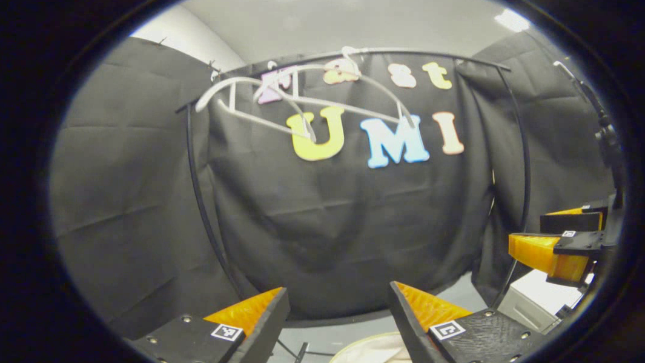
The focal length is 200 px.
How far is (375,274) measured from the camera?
2.860 feet

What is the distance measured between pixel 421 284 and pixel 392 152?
0.862m

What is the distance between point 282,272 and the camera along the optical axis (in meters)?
0.895

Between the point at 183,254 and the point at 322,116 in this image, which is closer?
the point at 183,254

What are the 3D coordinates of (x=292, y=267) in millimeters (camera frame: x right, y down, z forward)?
(-158, 494, 892)

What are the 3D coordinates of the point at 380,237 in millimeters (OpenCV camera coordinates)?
(277, 302, 863)

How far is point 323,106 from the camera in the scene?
91.5 cm

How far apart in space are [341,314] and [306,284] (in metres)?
0.364

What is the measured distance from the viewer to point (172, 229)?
0.643 metres

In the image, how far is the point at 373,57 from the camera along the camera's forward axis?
910mm

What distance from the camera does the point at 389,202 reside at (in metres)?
0.855

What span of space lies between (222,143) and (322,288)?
3.380 feet

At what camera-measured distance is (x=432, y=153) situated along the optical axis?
83.6 centimetres

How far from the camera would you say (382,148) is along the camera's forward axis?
87.4cm

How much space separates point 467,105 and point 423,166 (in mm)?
531

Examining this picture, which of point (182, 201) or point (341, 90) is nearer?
point (182, 201)
